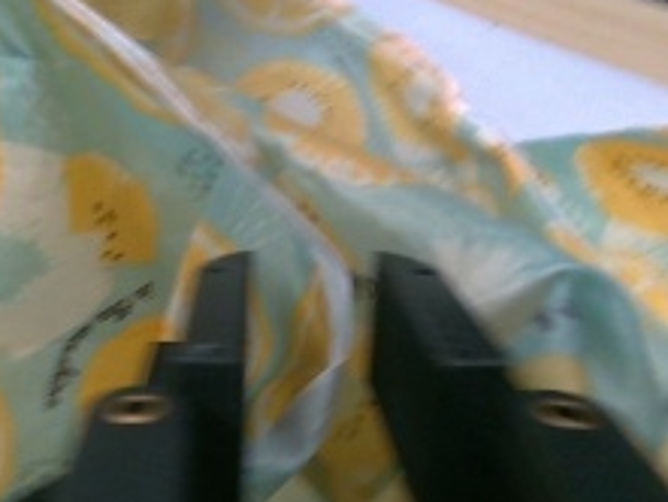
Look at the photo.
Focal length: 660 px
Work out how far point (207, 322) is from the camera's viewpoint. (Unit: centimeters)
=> 8.2 centimeters from the camera.
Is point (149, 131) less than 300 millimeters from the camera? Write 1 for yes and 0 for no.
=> 1
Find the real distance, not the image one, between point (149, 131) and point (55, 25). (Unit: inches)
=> 1.1 inches or so.
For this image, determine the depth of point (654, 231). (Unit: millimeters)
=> 211 millimeters, roughly.
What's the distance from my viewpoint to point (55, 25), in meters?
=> That's 0.129 meters.
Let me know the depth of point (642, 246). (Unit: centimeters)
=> About 20.9 centimeters.
